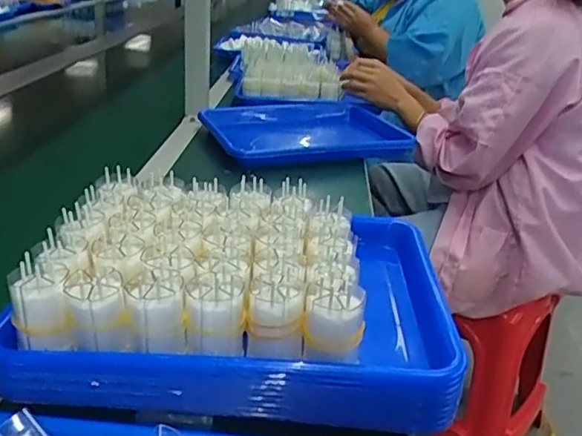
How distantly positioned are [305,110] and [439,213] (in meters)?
0.338

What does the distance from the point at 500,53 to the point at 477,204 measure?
27.8 cm

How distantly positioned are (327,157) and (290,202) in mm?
408

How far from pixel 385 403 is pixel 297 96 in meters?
0.871

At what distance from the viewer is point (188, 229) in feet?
1.551

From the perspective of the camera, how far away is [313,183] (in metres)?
0.922

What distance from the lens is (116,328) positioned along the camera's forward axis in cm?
39.3

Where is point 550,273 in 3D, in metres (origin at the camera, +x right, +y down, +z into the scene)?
(0.477, 0.103, 1.057)

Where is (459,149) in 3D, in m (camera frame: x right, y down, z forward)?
(0.308, -0.126, 1.052)

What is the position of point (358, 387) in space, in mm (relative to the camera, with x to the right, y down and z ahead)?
(45, 112, 380)

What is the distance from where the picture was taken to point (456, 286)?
107.2 centimetres

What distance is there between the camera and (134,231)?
1.516 feet

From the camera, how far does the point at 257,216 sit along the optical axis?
1.672 ft

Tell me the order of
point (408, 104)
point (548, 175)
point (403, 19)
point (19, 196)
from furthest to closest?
point (403, 19), point (19, 196), point (408, 104), point (548, 175)

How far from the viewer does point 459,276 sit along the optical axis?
3.486 ft

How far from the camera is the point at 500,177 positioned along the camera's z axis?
1.058 metres

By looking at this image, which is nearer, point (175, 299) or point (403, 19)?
point (175, 299)

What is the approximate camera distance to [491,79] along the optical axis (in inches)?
38.30

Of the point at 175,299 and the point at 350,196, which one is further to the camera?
the point at 350,196

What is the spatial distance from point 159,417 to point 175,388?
0.031 meters

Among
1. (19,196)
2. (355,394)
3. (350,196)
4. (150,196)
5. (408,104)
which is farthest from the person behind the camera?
(19,196)

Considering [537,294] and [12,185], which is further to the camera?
[12,185]

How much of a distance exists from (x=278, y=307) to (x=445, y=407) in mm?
130
